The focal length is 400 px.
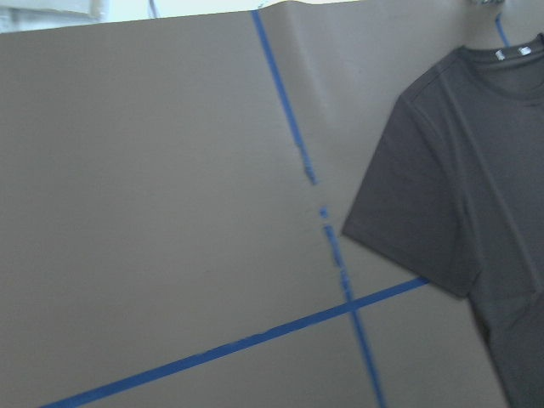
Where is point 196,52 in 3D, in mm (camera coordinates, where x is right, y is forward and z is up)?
(-94, 492, 192)

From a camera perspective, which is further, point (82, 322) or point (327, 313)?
point (327, 313)

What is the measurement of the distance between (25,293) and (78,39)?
29.1cm

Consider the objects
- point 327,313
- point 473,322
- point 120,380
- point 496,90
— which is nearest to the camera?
point 120,380

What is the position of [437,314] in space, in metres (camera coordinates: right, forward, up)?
(0.193, 0.462, -0.127)

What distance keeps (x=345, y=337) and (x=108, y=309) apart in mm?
246

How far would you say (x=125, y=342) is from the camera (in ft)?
1.242

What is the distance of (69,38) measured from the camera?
458 mm

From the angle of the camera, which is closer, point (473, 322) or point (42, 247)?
point (42, 247)

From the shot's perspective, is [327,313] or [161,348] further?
[327,313]

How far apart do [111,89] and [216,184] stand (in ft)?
0.533

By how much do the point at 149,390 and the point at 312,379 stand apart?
16.2cm

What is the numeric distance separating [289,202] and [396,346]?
7.88 inches

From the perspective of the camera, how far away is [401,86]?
0.552 m

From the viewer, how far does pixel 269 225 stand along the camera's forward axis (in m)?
0.446

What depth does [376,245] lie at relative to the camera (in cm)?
47.0

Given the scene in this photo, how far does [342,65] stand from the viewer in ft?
1.765

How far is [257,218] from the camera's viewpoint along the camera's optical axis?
44.6cm

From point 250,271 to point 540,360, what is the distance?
0.371 metres

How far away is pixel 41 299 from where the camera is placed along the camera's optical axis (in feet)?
1.222

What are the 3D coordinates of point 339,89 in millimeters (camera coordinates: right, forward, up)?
(89, 525, 155)

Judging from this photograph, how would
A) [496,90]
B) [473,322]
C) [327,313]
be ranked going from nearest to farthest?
[327,313]
[473,322]
[496,90]

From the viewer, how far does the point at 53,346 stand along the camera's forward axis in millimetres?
363
